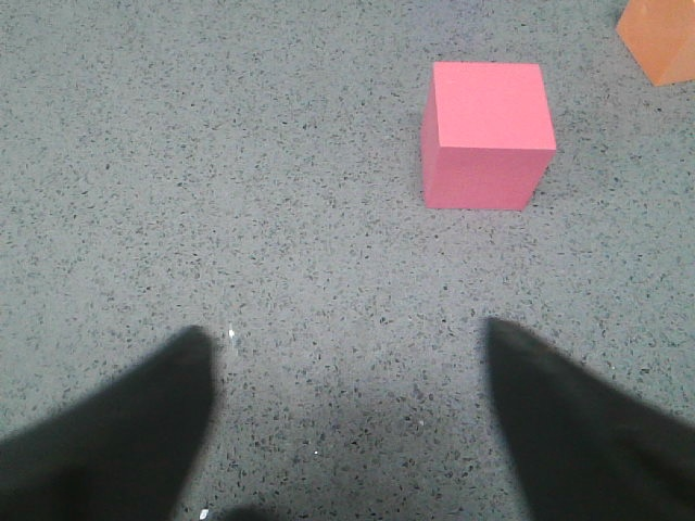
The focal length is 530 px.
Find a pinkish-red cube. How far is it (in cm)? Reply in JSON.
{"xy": [489, 136], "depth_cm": 27.5}
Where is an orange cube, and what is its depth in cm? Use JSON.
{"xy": [655, 27], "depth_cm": 36.1}
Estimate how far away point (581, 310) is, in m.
0.293
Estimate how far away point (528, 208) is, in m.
0.325
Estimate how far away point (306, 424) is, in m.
0.263
